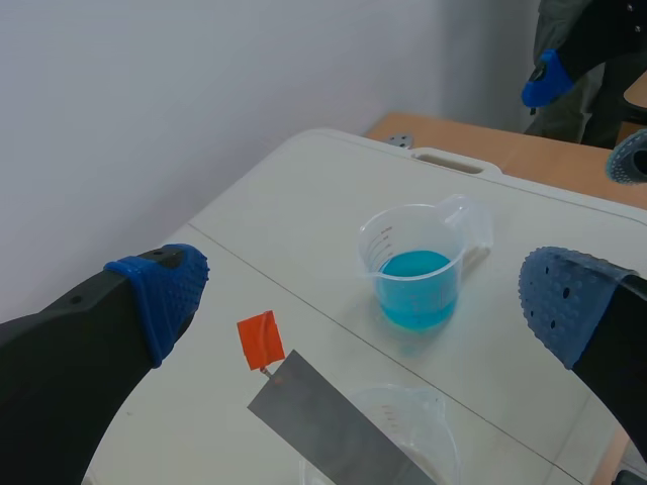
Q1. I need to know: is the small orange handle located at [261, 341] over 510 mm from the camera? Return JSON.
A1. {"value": false}

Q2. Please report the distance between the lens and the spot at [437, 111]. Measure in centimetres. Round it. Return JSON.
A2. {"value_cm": 123}

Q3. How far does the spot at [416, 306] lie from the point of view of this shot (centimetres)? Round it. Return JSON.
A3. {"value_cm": 34}

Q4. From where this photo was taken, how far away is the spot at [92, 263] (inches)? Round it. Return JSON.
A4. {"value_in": 25}

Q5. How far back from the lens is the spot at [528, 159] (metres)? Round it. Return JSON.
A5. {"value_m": 0.82}

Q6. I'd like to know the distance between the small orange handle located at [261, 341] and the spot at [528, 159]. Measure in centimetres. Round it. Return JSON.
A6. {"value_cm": 79}

